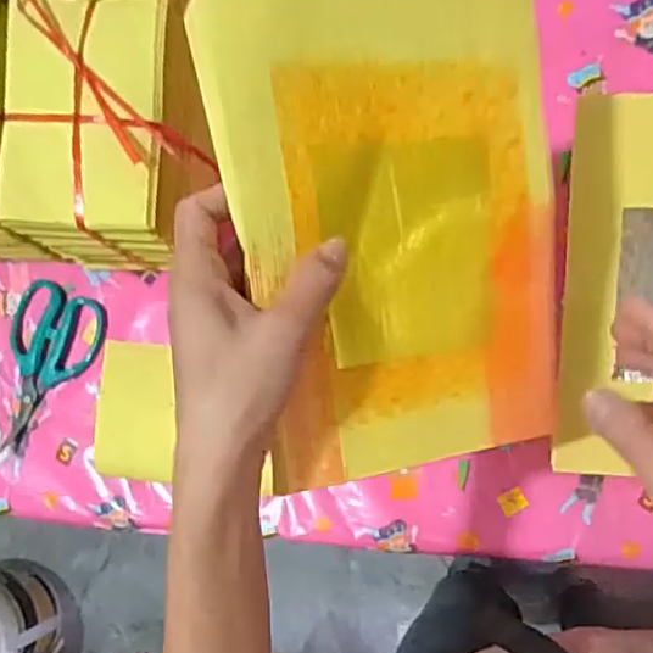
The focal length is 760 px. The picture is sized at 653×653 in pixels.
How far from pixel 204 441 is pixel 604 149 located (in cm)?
32.0

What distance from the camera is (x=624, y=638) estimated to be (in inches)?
18.30

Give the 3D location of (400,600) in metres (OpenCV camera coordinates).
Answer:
(0.133, 0.495, 1.288)

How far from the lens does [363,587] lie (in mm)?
1312

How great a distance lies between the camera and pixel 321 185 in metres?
0.366

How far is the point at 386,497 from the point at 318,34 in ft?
1.206

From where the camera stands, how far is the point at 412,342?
38.1 centimetres

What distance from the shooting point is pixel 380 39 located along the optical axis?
14.91 inches

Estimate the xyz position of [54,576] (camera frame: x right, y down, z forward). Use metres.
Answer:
(-0.538, 0.505, 1.466)

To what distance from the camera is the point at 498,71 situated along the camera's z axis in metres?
0.389

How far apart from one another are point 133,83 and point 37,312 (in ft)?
0.751

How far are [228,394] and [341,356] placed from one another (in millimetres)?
68

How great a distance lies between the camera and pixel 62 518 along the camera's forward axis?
0.663m

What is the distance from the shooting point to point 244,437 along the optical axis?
1.041ft

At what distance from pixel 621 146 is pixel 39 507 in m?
0.544

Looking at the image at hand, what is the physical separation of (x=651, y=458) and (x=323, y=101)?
8.68 inches

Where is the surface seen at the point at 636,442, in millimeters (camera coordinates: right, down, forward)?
(144, 55, 339)

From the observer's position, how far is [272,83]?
360 mm
